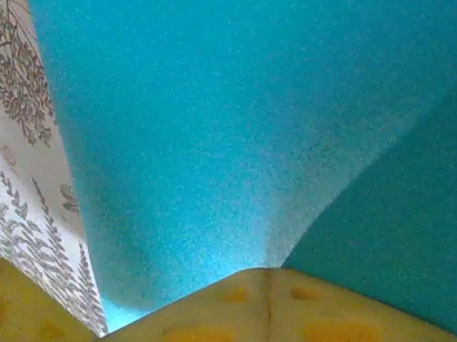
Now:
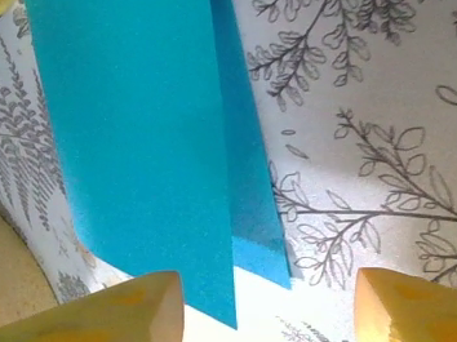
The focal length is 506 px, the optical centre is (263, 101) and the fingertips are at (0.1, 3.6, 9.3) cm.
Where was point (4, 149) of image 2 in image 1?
[20, 258]
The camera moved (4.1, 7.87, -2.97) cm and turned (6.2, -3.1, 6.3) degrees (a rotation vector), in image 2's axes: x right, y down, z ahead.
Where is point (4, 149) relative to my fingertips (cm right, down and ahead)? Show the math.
In image 1: (20, 258)
Lens distortion: small
Without the rotation = (20, 258) rotated by (-6.2, 3.1, -6.3) degrees = (65, 341)
Disparity in y = 341 - 149 = 192 px
Pixels from centre = 341 - 101 = 240 px
Depth = (focal length * move down - pixels from centre * move ahead) / disparity = (506 * 7.87 - 240 * (-2.97)) / 192 = (3982.22 - (-712.8)) / 192 = 4695.02 / 192 = 24.5 cm
Right of the camera = (x - centre x) * depth / focal length = (4 - 263) * 24.5 / 506 = -12.5 cm
Down from the camera = (y - centre y) * depth / focal length = (149 - 101) * 24.5 / 506 = 2.3 cm
From the fingertips = (right, down, depth) - fingertips = (-12.5, 2.3, 24.5) - (0.1, 3.6, 9.3) = (-12.6, -1.3, 15.2) cm
Between the fingers? no
